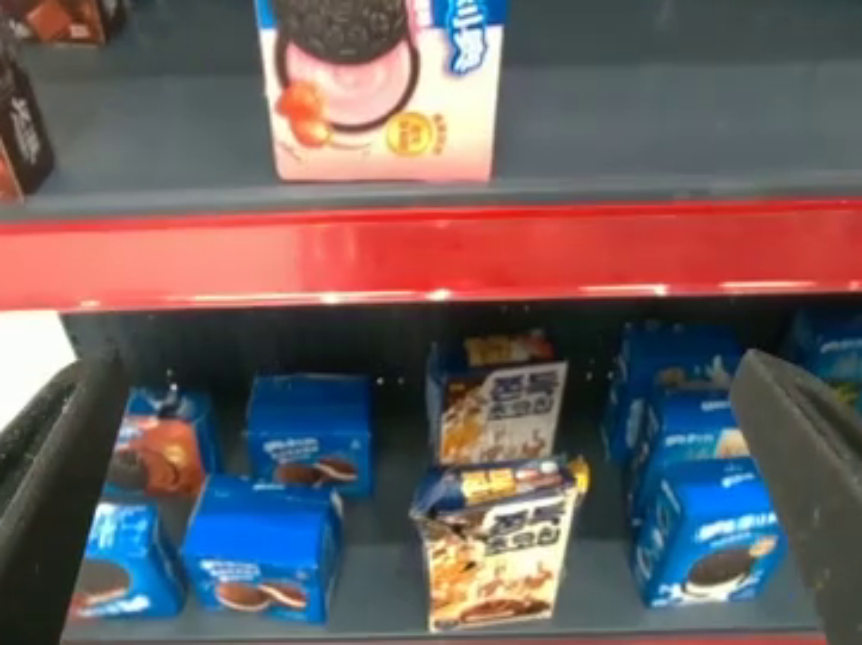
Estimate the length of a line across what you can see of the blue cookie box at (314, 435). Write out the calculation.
Actual size ≈ 10.4 cm
Edge pixels: (247, 435), (371, 435)
Size in pixels = 371 - 247 = 124 px
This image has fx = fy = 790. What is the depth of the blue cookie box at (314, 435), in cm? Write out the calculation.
Distance = focal length · actual size / size in pixels = 790 · 10.4 / 124 = 66.3 cm
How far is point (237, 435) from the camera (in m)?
0.737
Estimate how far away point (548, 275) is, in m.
0.335
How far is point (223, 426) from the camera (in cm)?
74.7
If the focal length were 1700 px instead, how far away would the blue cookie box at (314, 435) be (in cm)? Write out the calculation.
Distance = focal length · actual size / size in pixels = 1700 · 10.4 / 124 = 142.6 cm
